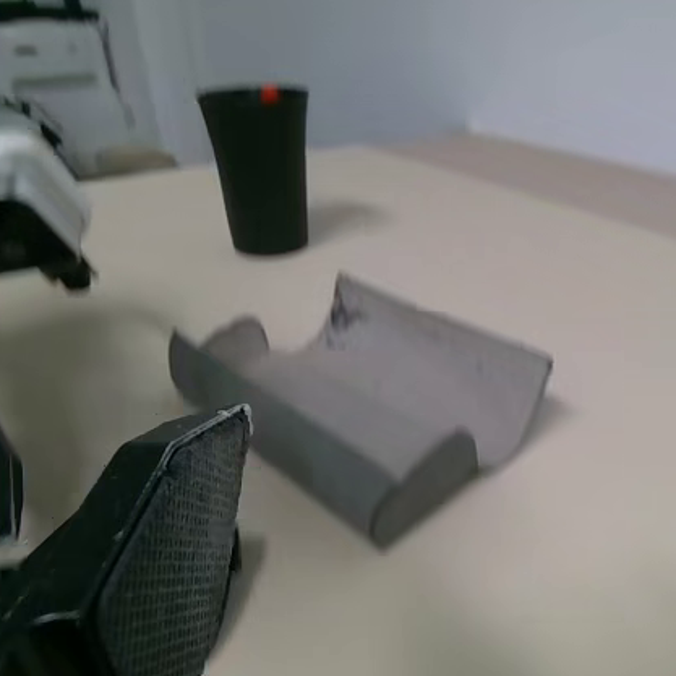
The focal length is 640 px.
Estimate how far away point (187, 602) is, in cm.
7.3
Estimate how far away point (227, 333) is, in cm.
31.8
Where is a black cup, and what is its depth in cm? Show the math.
Location: (274, 226)
Edge pixels: (219, 170), (305, 170)
Size in the image = 305 - 219 = 86 px
Physical size ≈ 6.7 cm
Depth = focal length × physical size / size in the image = 640 × 6.7 / 86 = 49.9 cm
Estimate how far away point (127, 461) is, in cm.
7.2
